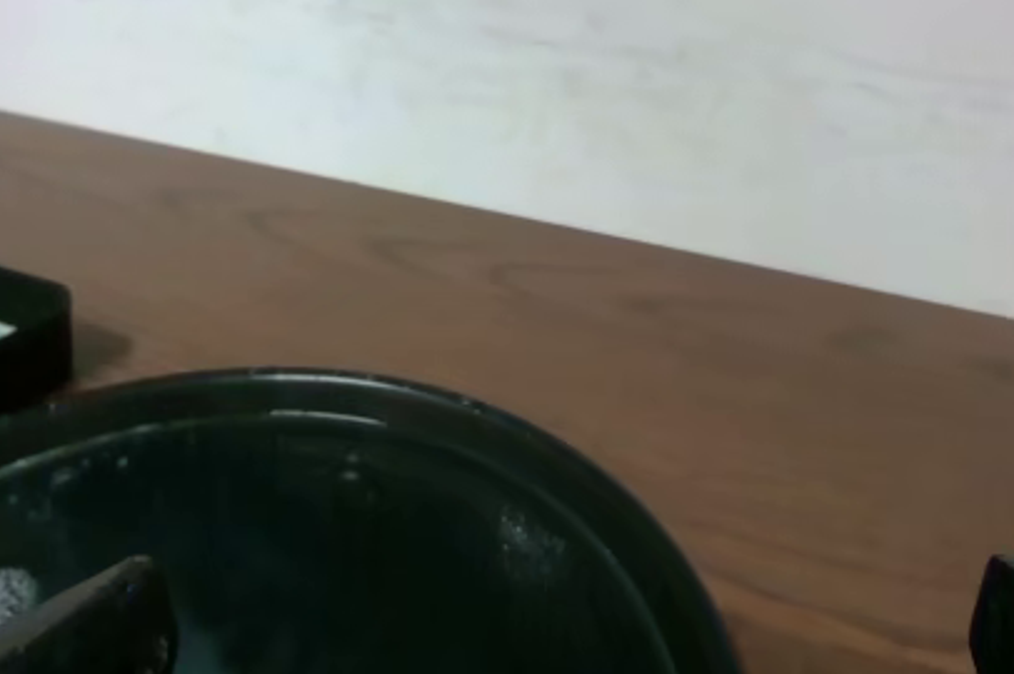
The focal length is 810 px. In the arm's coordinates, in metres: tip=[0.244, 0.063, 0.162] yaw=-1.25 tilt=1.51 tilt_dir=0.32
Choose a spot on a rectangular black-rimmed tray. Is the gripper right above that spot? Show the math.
Rectangular black-rimmed tray: at (13, 370)
Spot straight below the gripper: below the image
Gap right in the image ~ -0.251 m
Gap up in the image ~ 0.254 m
Image right, in the arm's axes = (cos(yaw), sin(yaw)) = (cos(-1.25), sin(-1.25)) = (0.315, -0.949)
Image up, in the arm's axes = (-sin(yaw), cos(yaw)) = (0.949, 0.315)
Move = gap right * image right + gap up * image up = -0.251 * (0.315, -0.949) + 0.254 * (0.949, 0.315) = (0.162, 0.318) m
New position = tip + move = (0.244, 0.063) + (0.162, 0.318) = (0.406, 0.381) m
Distance to move = sqrt(0.162**2 + 0.318**2) = 0.357 m
Lined up (within 0.02 m)? 0.357 >= 0.02, so no
